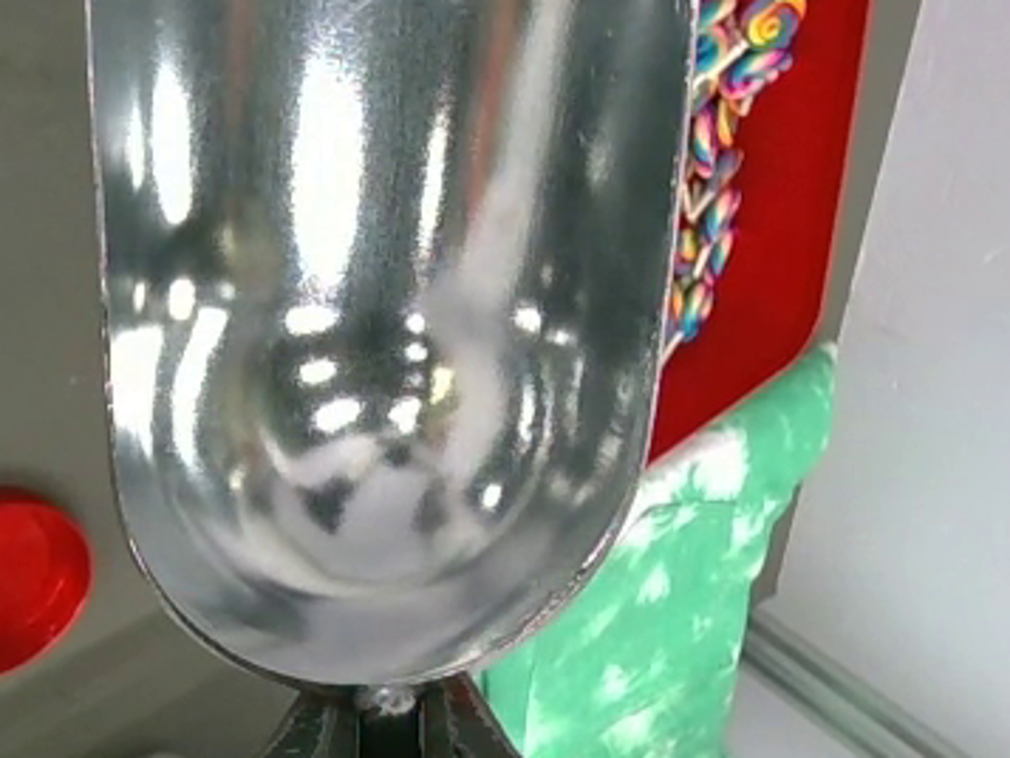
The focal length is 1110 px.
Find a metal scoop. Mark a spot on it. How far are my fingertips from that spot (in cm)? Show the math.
Where the fingertips would meet: pixel (396, 683), depth ≈ 14.9 cm
Metal scoop: pixel (389, 69), depth ≈ 11.0 cm
Forward = object depth - fingertip depth = 11.0 - 14.9 = -3.9 cm
Right of the fingertips ≈ 0.0 cm
Down from the fingertips ≈ -6.6 cm
Total distance = √(forward² + right² + down²) = √((-3.9)² + 0.0² + (-6.6)²) = 7.7 cm
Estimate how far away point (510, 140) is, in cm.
11.6
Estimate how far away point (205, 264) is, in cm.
11.9
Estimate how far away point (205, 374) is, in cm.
12.2
